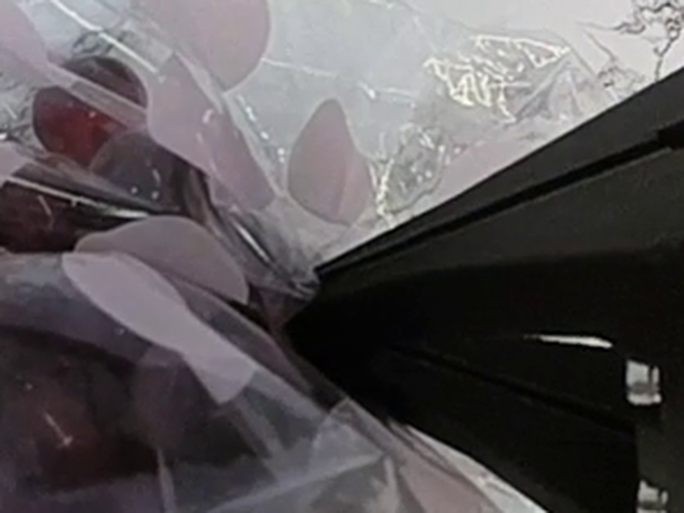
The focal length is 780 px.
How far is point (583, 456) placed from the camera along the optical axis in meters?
0.11

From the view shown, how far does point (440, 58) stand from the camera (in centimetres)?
23.0

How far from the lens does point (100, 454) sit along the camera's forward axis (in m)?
0.11

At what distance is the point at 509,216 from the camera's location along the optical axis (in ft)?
0.31

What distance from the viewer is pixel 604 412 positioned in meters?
0.11

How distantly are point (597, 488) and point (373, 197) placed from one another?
109mm

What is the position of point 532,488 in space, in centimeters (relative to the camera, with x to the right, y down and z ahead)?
(2.8, 3.3, 10.8)

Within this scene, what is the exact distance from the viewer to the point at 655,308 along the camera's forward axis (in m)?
0.07

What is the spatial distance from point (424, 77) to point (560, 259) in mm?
155

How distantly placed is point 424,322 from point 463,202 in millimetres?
18

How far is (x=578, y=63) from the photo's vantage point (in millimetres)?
260

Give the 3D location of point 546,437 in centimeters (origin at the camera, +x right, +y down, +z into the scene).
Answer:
(3.0, 2.6, 11.0)

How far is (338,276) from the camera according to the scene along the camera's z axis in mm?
117

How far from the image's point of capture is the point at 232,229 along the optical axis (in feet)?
0.38

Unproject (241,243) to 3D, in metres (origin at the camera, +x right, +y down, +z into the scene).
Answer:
(-0.015, -0.002, 0.116)
